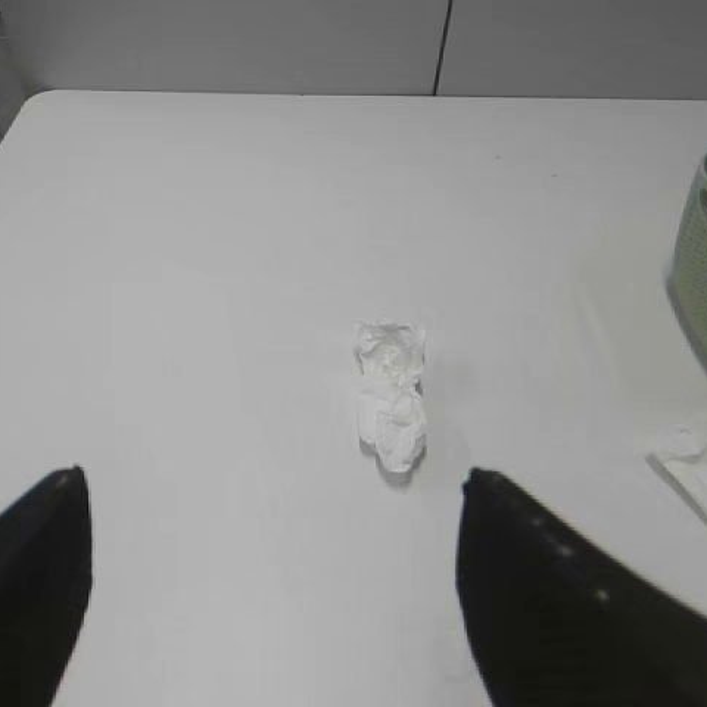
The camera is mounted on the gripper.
Operator: How far is it, along the gripper's heading, from the fingertips to the basket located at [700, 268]?
Robot: about 13.2 inches
Operator: Is the basket sitting left or right of the fingertips?
Robot: right
